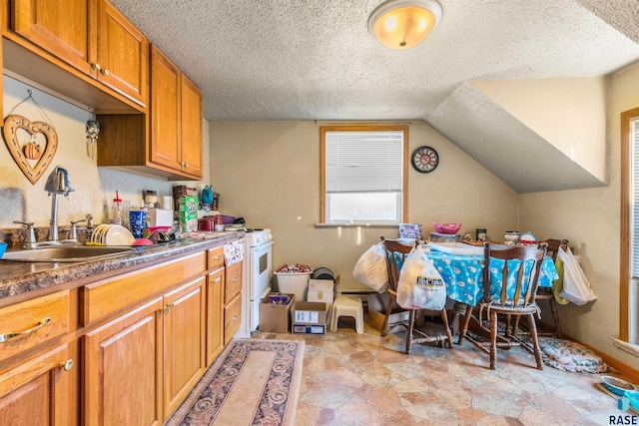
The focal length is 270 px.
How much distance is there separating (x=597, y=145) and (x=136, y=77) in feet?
11.2

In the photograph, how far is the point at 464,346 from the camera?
7.84 ft

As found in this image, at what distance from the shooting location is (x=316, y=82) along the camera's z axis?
2.35 meters

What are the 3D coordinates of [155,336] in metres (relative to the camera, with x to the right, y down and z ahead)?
(-0.78, 0.59, 1.29)

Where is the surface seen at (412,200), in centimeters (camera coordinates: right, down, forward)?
(115, -16, 337)

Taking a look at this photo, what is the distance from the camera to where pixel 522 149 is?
258 centimetres

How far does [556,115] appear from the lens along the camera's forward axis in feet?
7.54

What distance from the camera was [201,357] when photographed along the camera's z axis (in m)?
1.76

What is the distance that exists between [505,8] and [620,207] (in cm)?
179

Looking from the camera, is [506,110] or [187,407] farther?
[506,110]

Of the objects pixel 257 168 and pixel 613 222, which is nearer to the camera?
pixel 613 222

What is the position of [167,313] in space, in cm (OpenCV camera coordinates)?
(-77, 51, 138)

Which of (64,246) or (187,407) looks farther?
(187,407)

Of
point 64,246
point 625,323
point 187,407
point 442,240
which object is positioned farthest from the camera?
point 442,240

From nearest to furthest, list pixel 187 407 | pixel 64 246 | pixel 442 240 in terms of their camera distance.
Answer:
pixel 64 246 → pixel 187 407 → pixel 442 240

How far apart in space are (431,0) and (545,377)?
2586mm

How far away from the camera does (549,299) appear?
2.49m

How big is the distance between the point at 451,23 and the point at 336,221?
2257mm

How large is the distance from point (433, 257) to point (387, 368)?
93 centimetres

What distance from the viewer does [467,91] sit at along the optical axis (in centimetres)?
241

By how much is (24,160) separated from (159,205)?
107cm

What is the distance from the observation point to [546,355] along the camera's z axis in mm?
2221

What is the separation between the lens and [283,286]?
308 cm
